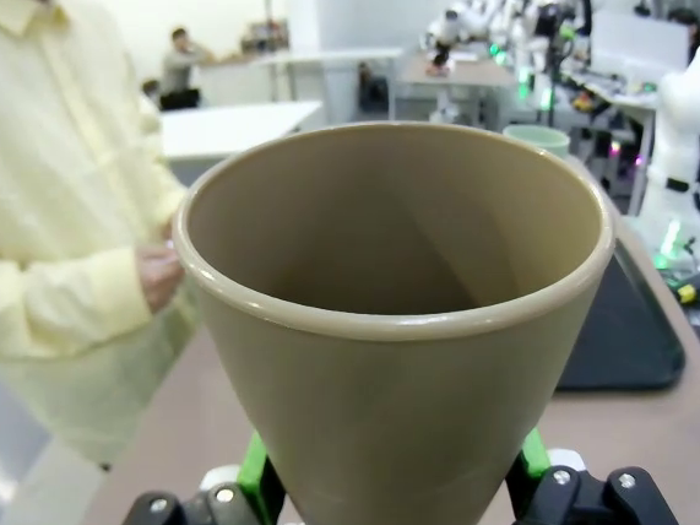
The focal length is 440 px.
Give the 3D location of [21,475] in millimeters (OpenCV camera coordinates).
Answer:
(-1002, 637, 976)

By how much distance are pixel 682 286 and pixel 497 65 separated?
221.2 centimetres

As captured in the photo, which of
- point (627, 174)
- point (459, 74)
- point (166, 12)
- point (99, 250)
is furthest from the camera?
point (166, 12)

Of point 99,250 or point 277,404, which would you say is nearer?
point 277,404

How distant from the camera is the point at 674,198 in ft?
2.469

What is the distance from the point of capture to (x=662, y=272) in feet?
2.519

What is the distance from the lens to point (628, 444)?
0.318m

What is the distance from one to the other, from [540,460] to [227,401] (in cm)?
35.5

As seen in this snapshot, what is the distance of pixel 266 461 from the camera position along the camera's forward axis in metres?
0.105

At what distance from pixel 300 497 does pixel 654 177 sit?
0.982 m

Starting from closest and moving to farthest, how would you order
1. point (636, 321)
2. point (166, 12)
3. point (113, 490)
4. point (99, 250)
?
point (113, 490), point (636, 321), point (99, 250), point (166, 12)

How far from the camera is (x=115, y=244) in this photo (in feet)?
1.679

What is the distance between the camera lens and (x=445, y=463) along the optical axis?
71mm

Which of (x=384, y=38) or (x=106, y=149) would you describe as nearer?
(x=106, y=149)

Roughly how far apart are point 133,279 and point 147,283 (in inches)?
0.74

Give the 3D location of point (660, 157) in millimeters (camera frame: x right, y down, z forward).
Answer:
(645, -223, 754)

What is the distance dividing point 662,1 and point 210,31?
490.6cm

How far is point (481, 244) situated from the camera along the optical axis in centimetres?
11.6

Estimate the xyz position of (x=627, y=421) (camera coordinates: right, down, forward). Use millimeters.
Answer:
(257, 146, 340)

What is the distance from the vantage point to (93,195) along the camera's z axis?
48.1 centimetres

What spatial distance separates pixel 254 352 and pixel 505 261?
75 mm

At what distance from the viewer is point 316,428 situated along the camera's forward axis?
0.067 metres
